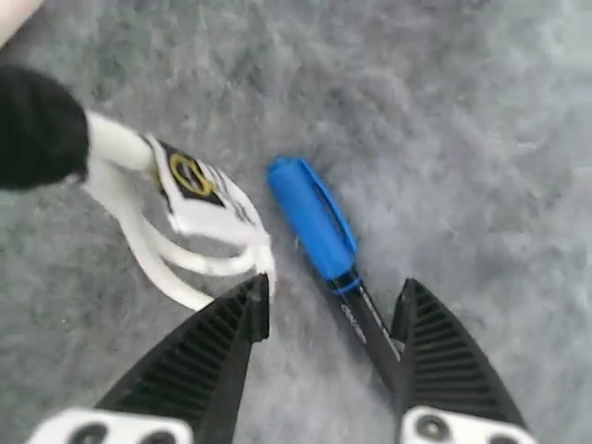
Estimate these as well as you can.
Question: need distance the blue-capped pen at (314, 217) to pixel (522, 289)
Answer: 8.2 cm

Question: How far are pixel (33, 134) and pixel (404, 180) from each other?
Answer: 11.0 cm

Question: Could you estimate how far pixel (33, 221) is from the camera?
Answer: 14.2 cm

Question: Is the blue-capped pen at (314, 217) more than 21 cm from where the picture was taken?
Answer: no

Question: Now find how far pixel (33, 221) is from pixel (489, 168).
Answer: 15.8 cm

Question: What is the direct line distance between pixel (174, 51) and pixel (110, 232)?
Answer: 6.5 cm

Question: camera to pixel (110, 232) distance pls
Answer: 14.4 cm

